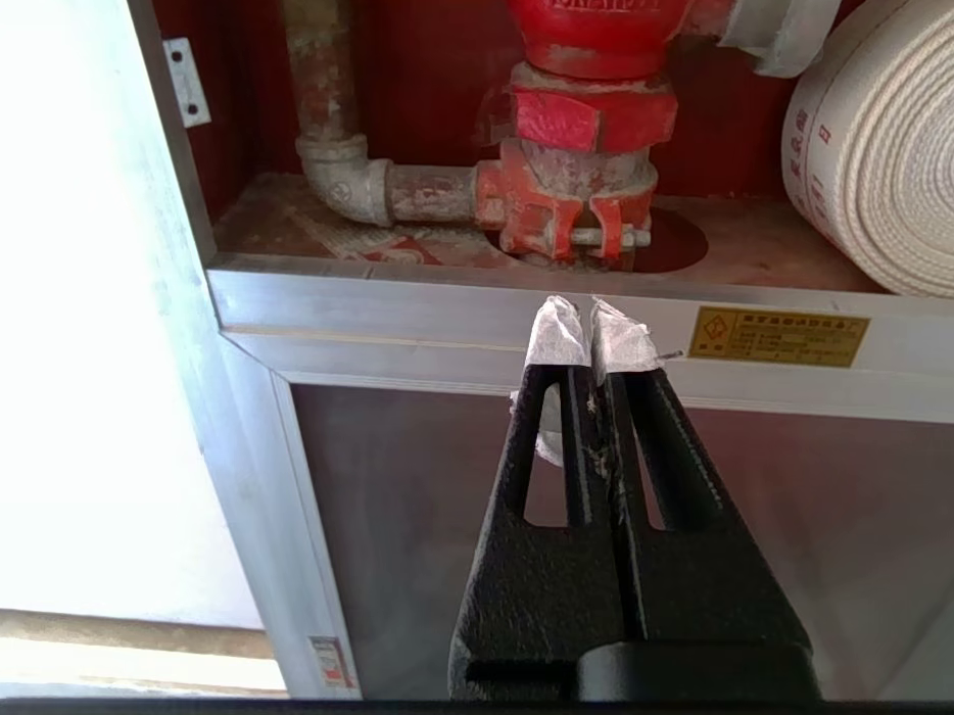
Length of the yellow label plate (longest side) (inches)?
3.6

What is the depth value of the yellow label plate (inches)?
14.6

